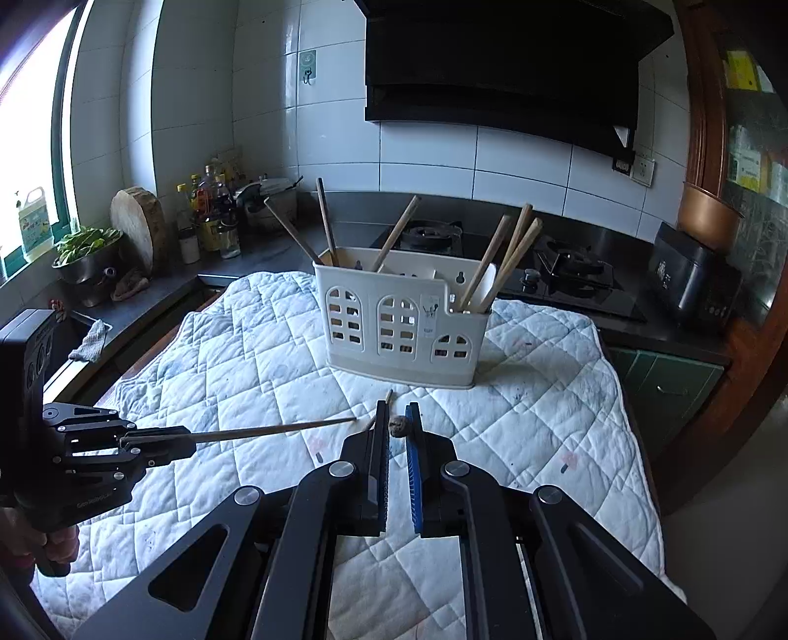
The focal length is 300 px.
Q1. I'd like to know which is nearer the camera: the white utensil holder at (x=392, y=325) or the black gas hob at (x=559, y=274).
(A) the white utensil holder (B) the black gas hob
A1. A

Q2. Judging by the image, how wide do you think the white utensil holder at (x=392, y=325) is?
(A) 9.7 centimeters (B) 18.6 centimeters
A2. B

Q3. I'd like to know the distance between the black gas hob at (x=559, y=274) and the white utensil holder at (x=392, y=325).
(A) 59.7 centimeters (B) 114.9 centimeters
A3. A

